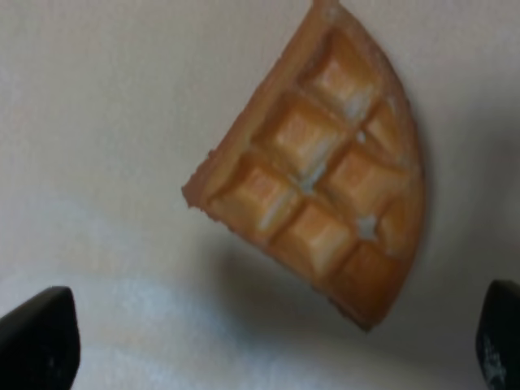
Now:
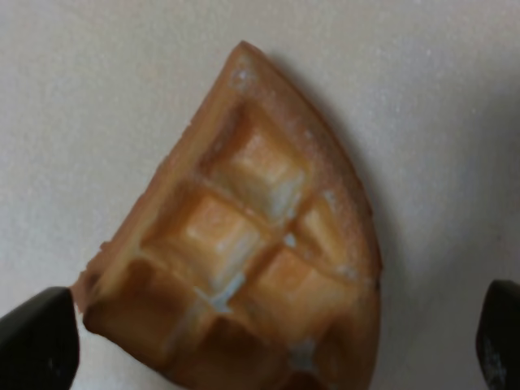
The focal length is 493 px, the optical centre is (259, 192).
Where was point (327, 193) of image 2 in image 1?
[390, 99]
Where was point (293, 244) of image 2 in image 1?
[363, 140]
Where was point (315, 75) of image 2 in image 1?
[369, 25]
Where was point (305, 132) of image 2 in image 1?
[376, 53]
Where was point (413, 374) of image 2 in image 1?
[440, 270]
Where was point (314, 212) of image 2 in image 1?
[379, 114]
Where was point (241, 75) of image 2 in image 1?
[331, 10]
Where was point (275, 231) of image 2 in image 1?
[350, 130]
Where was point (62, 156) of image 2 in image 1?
[169, 91]
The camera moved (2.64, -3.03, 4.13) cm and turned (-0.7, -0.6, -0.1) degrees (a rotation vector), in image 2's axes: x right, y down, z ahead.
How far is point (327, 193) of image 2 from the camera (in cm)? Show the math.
Match in image 1: (390, 99)
Lens distortion: small
Corrected for the turn = (390, 99) rotated by (0.7, 0.6, 0.1) degrees = (396, 93)
Shift in y = 93 - 193 = -100 px
Pixels from centre = 93 - 192 = -99 px
Depth = (focal length × move down - pixels from centre × move ahead) / shift = (493 × (-3.03) - (-99) × 4.13) / (-100) = (-1493.79 - (-408.87)) / (-100) = -1084.92 / (-100) = 10.8 cm
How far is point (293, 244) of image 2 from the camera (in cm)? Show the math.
Match in image 1: (363, 140)
Lens distortion: small
Corrected for the turn = (363, 140) rotated by (0.7, 0.6, 0.1) degrees = (369, 134)
Shift in y = 134 - 244 = -110 px
Pixels from centre = 134 - 192 = -58 px
Depth = (focal length × move down - pixels from centre × move ahead) / shift = (493 × (-3.03) - (-58) × 4.13) / (-110) = (-1493.79 - (-239.54)) / (-110) = -1254.25 / (-110) = 11.4 cm
